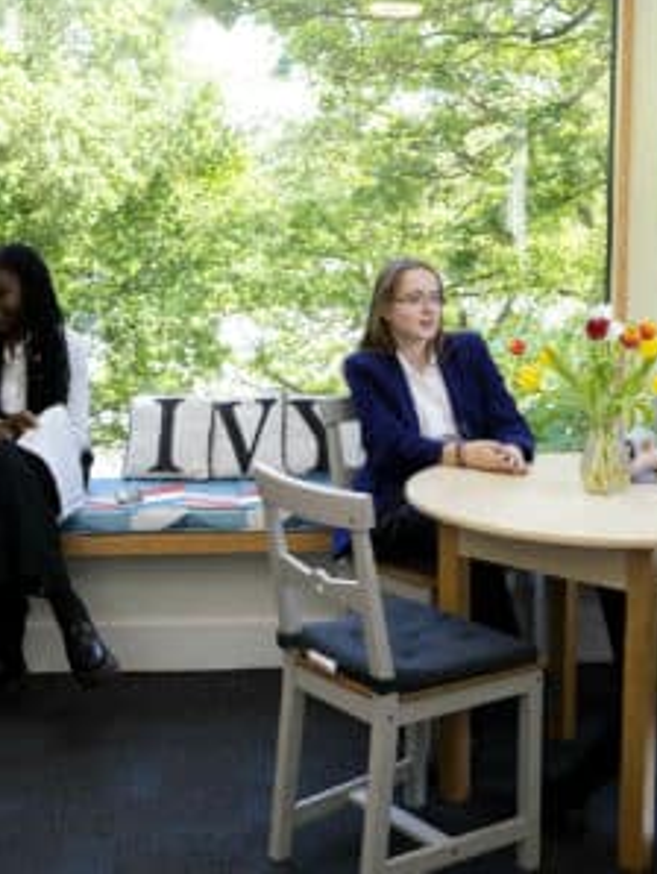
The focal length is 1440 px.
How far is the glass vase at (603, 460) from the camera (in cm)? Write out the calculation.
Endpoints: (606, 427), (606, 495)
Physical span ≈ 14.6 cm
Span in the image = 495 - 427 = 68 px
Distance = focal length · physical span / span in the image = 1440 · 14.6 / 68 = 309.2 cm
